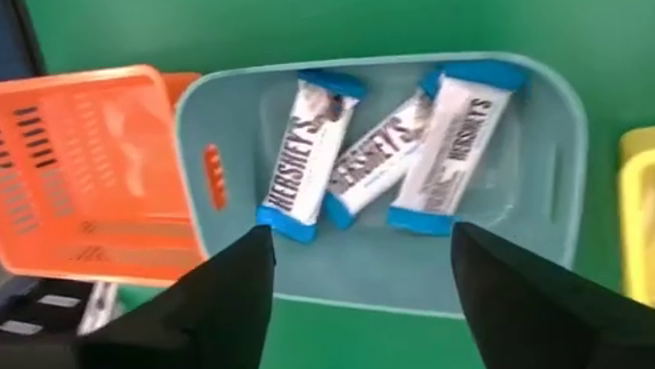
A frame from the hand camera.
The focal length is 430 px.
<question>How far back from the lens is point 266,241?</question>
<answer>Approximately 9.3 centimetres.</answer>
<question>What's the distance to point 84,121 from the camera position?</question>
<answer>27.0 centimetres or so.</answer>
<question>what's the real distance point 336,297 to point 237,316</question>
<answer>Estimated: 12.6 centimetres.</answer>
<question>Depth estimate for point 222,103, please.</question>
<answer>Point 222,103 sits about 19.5 centimetres away.</answer>
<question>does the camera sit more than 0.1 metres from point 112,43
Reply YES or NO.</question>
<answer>YES</answer>
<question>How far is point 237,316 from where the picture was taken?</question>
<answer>The camera is 7.3 centimetres from point 237,316.</answer>
